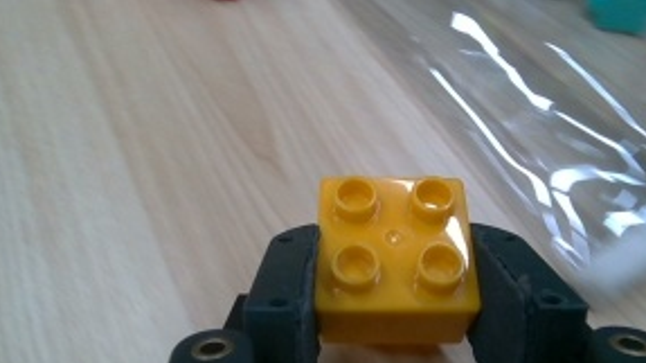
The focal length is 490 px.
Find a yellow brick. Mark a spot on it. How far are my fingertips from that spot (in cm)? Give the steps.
Where the fingertips would meet: pixel (391, 259), depth ≈ 11.2 cm
Yellow brick: pixel (395, 285), depth ≈ 8.2 cm
Ahead = object depth − fingertip depth = 8.2 − 11.2 = -3.0 cm
Right of the fingertips ≈ -0.2 cm
Down from the fingertips ≈ 0.3 cm
Total distance = √(ahead² + right² + down²) = √((-3.0)² + (-0.2)² + 0.3²) = 3.0 cm
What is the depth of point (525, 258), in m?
0.08
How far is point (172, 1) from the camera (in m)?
0.19
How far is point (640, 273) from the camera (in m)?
0.13
